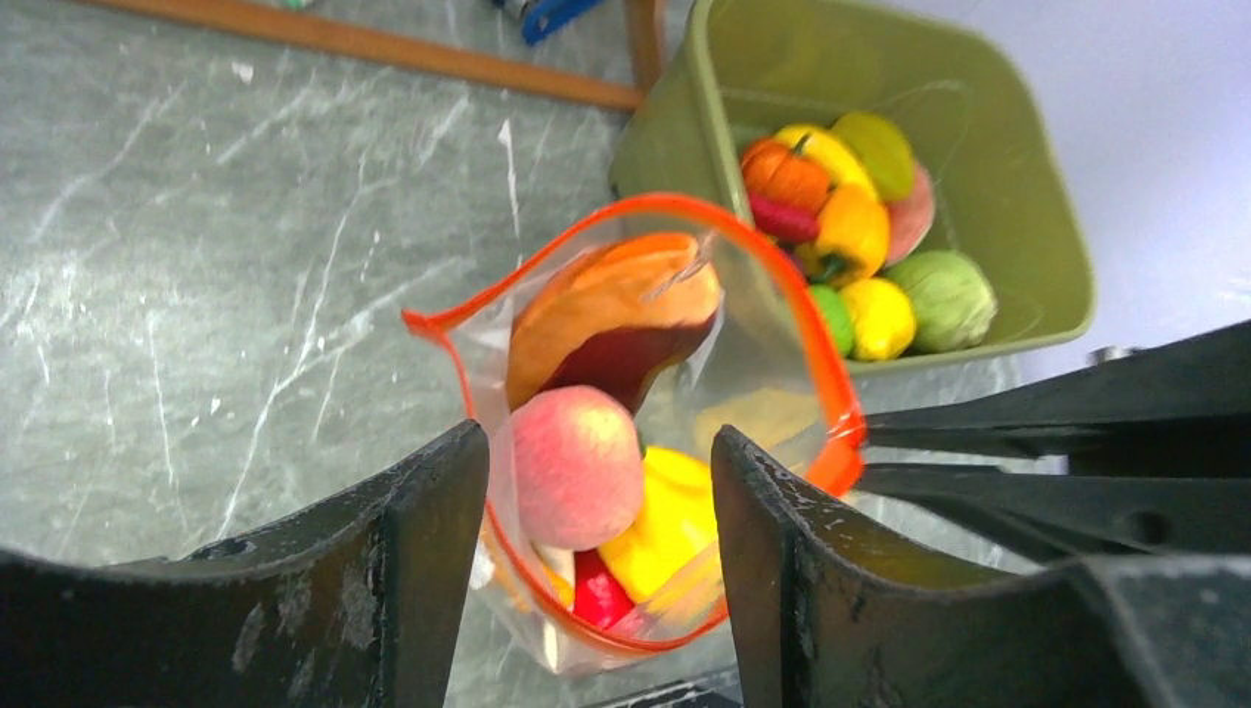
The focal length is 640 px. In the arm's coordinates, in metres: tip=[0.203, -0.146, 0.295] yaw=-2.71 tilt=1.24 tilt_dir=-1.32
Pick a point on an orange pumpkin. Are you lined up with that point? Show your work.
Orange pumpkin: at (784, 176)
Going straight down, the gripper lands at: (395, 507)
Error right in the image ≈ 0.255 m
Error up in the image ≈ 0.266 m
Image right, in the arm's axes = (cos(yaw), sin(yaw)) = (cos(-2.71), sin(-2.71)) = (-0.908, -0.418)
Image up, in the arm's axes = (-sin(yaw), cos(yaw)) = (0.418, -0.908)
Move = error right × image right + error up × image up = 0.255 × (-0.908, -0.418) + 0.266 × (0.418, -0.908) = (-0.120, -0.348) m
New position = tip + move = (0.203, -0.146) + (-0.120, -0.348) = (0.083, -0.494) m
Distance to move = √((-0.120)² + (-0.348)²) = 0.368 m
Lined up (within 0.02 m)? 0.368 ≥ 0.02, so no
